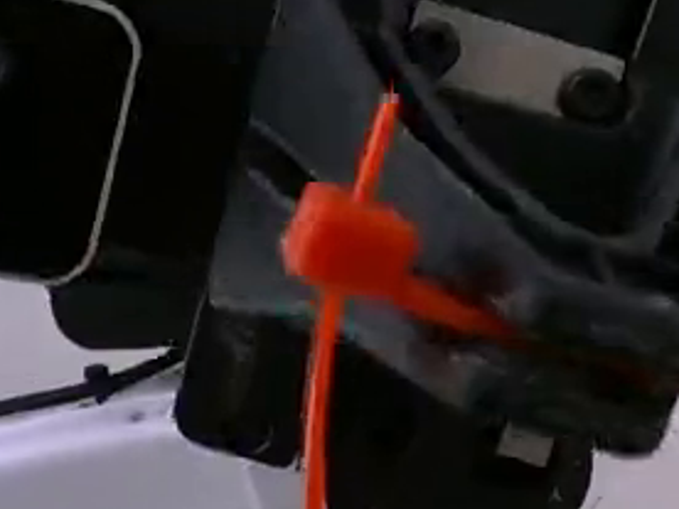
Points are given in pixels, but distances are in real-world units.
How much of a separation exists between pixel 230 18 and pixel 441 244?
92mm

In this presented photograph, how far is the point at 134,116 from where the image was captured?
6.05 inches

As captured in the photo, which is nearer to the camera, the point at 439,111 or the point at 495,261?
the point at 495,261

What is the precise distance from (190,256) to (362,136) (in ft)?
0.234

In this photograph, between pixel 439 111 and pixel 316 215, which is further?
pixel 439 111

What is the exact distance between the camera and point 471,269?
0.232 ft

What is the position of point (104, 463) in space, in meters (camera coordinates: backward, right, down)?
(-0.237, -0.059, 0.052)

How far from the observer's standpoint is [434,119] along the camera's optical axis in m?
0.098

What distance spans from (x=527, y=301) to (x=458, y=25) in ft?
0.225

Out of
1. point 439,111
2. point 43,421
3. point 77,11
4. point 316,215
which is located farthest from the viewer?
point 43,421

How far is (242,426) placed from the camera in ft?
0.476

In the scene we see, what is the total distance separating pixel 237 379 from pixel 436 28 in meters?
0.058

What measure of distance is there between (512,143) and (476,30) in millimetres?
16

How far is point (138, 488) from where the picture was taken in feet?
0.778

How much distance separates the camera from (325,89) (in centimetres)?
11.0

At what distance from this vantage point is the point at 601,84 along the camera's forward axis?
127mm

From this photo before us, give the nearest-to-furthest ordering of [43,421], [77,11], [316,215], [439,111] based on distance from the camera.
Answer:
[316,215] < [439,111] < [77,11] < [43,421]

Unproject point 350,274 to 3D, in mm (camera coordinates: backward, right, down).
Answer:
(-68, 1, 1)

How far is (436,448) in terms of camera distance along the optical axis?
163 millimetres

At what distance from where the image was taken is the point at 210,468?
0.767 feet

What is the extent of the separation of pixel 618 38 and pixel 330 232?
0.289 ft

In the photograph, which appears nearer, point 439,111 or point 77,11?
point 439,111

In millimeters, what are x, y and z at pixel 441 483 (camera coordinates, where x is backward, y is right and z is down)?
(-163, 17, 39)
